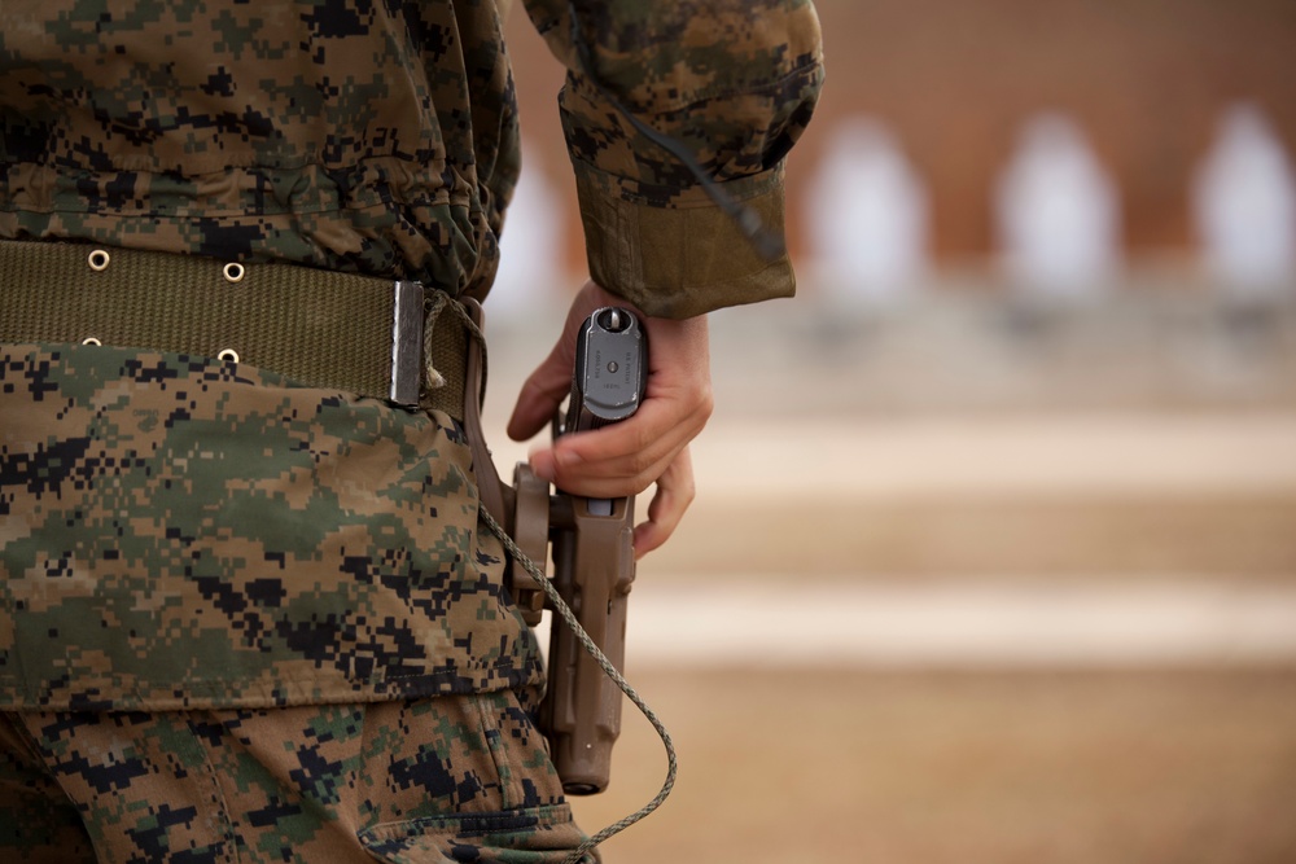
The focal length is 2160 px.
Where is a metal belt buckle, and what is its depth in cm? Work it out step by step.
Location: (407, 342)
Opposite edges: (405, 404), (408, 283)
Span in the image = sqrt((408 - 405)**2 + (404 - 283)**2) = 121 px
True span ~ 5.4 cm
Distance = focal length * true span / span in the image = 2160 * 5.4 / 121 = 96.4 cm
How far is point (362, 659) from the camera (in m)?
0.918
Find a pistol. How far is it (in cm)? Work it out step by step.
Location: (586, 560)
Opposite edges: (570, 793), (601, 311)
Span in the image = sqrt((601 - 570)**2 + (793 - 311)**2) = 483 px
True span ~ 23.5 cm
Distance = focal length * true span / span in the image = 2160 * 23.5 / 483 = 105.1 cm
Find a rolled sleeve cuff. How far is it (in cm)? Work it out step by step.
Location: (682, 242)
Opposite edges: (586, 227), (791, 263)
Span in the image = sqrt((791 - 586)**2 + (263 - 227)**2) = 208 px
True span ~ 9.6 cm
Distance = focal length * true span / span in the image = 2160 * 9.6 / 208 = 99.7 cm
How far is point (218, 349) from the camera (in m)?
0.932
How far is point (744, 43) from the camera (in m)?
0.938
